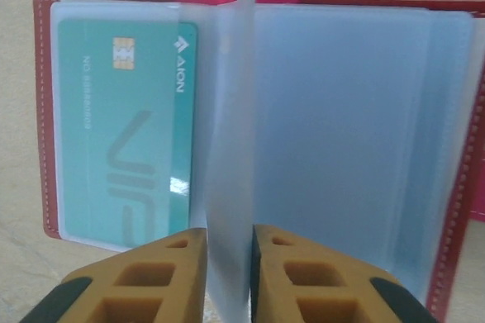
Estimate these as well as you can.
For a straight-on approach to the teal VIP card at (123, 134), what lateral and vertical repositioning does the gripper need first? Answer in a sentence.
=> The in-plane displacement between the gripper axis and the teal VIP card at (123, 134) amounts to 4.1 centimeters left and 1.4 centimeters up.
Along the gripper's axis, how far is the teal VIP card at (123, 134) ahead of the jaws? Answer in a sentence.
=> The fingertips would draw even with the teal VIP card at (123, 134) after a forward move of 3.8 centimeters.
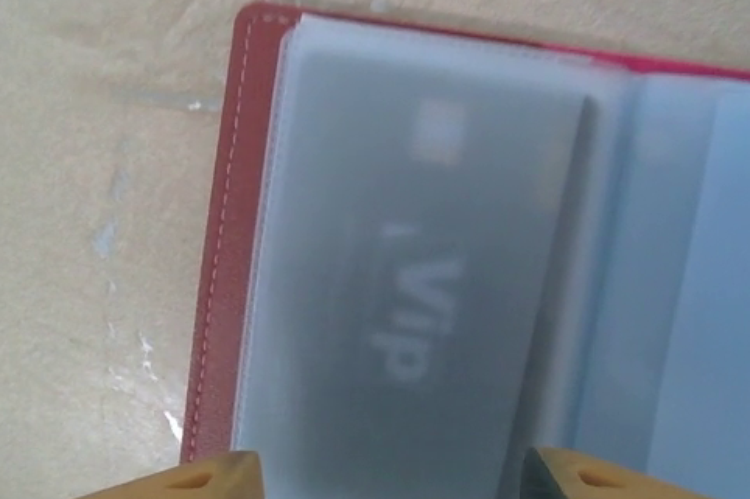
For a straight-on approach to the card holder at (646, 325), what lateral and vertical repositioning does the gripper need first? Answer in a sentence.
=> The in-plane displacement between the gripper axis and the card holder at (646, 325) amounts to 4.7 centimeters right and 0.9 centimeters up.
Along the gripper's axis, how far is the card holder at (646, 325) ahead of the jaws? Answer in a sentence.
=> The fingertips would draw even with the card holder at (646, 325) after a forward move of 2.9 centimeters.
